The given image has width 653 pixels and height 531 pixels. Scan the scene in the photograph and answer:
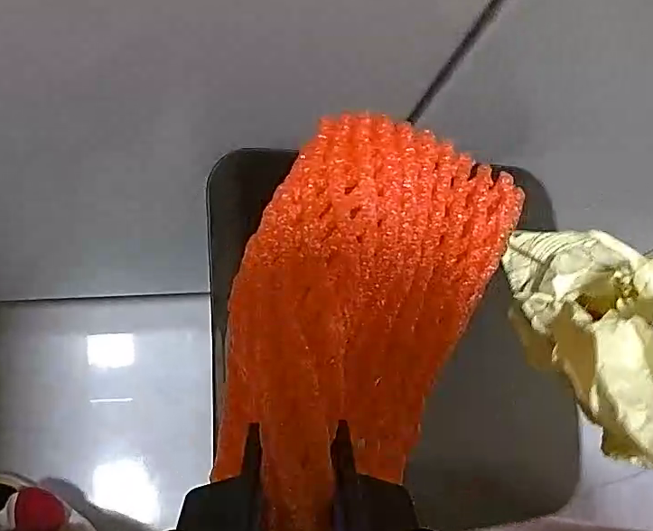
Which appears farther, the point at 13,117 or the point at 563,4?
the point at 13,117

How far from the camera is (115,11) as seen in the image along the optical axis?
165mm

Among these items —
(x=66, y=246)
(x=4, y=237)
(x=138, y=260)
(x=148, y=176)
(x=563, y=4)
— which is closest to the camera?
(x=563, y=4)

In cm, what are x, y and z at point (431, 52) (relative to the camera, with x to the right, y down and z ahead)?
(4.2, -8.5, 20.8)

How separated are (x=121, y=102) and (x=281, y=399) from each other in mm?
170

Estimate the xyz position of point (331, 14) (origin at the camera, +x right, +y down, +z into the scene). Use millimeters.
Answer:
(2, -89, 183)

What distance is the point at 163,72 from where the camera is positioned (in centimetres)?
20.2

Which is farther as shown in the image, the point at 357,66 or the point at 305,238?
the point at 357,66

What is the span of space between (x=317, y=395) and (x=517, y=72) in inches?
7.21

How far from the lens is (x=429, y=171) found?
0.479ft

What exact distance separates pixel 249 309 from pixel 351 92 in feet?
0.492

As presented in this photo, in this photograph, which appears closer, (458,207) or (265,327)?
(265,327)

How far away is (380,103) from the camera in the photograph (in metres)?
0.242

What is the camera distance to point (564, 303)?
0.623ft

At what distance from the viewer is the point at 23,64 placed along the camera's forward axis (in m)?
0.178

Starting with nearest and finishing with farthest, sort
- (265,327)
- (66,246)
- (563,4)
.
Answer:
1. (265,327)
2. (563,4)
3. (66,246)

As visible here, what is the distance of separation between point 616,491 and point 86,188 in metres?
0.724

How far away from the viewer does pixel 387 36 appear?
19.7 cm

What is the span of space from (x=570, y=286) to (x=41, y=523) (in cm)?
48.3

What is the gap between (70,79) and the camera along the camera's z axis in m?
0.195

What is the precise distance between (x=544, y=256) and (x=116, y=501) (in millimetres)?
480

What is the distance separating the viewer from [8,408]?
19.08 inches

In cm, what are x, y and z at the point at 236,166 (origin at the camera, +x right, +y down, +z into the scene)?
(-4.3, -4.8, 26.2)
